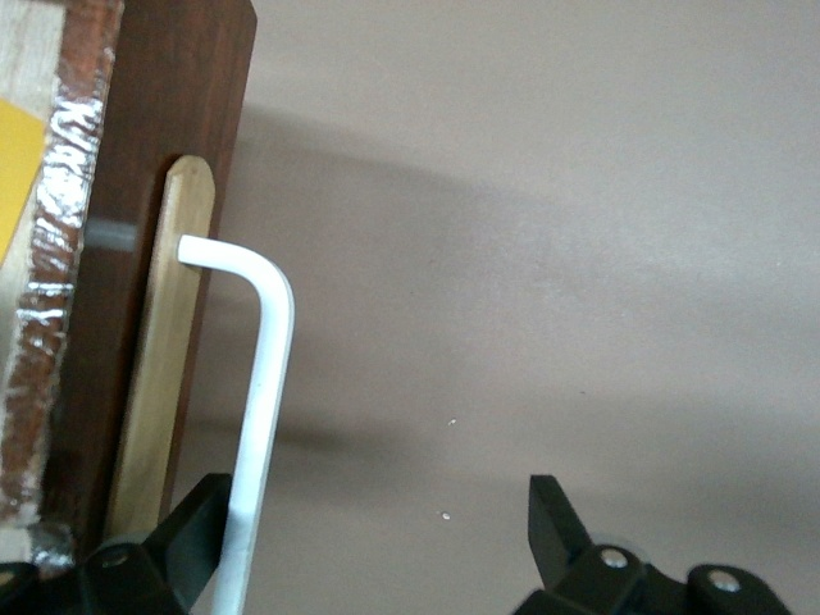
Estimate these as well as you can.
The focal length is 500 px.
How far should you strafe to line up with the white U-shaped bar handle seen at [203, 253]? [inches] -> Left: 1.8 inches.
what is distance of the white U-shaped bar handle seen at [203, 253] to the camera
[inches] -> ~5.2 inches.
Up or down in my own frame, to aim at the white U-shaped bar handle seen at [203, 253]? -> Up.
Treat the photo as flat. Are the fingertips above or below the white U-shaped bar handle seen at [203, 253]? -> Below.
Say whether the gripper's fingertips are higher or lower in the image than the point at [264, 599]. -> Higher.
